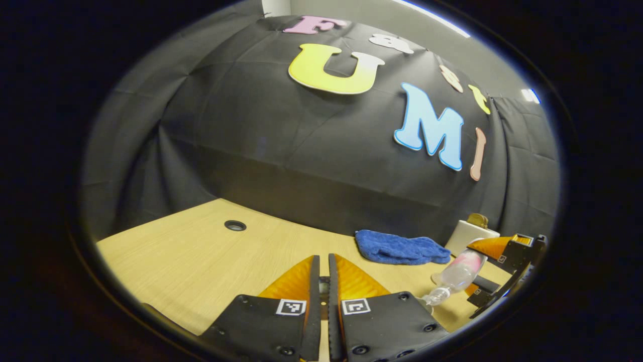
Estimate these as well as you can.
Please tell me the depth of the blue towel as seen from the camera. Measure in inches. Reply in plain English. The camera is 15.0 in from the blue towel.
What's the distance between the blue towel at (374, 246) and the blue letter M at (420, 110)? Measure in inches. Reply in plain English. roughly 21.8 in
